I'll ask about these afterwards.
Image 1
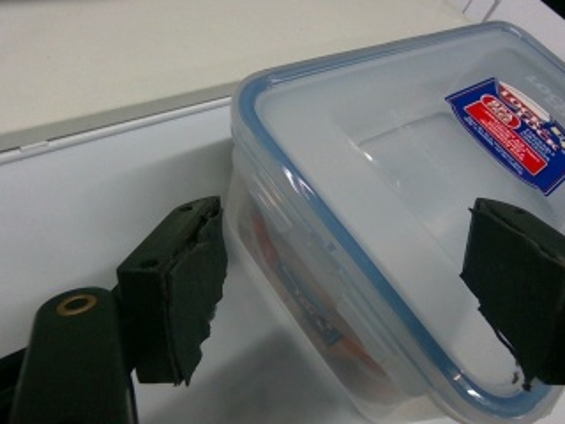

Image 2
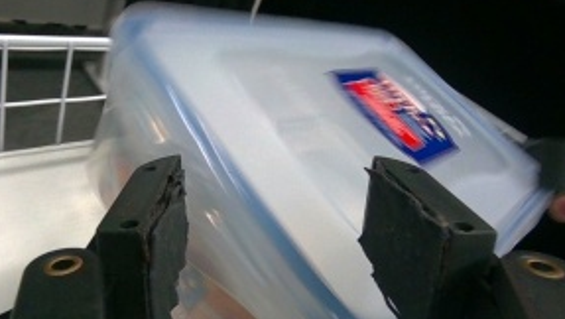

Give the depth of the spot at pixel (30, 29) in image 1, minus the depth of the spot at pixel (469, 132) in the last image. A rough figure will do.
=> -9cm.
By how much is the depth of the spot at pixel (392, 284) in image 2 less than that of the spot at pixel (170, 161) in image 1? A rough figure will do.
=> 8cm.
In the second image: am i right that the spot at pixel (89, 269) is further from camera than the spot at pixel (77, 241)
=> No.
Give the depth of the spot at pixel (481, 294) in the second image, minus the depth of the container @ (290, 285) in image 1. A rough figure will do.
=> -7cm.
